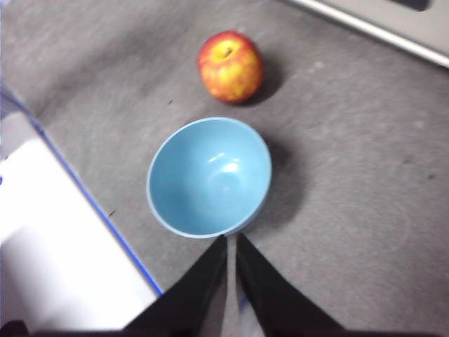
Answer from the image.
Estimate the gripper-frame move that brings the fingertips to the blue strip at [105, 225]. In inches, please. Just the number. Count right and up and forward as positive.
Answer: (-5.6, -4.8, 8.4)
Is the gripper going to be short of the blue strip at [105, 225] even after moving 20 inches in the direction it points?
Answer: No.
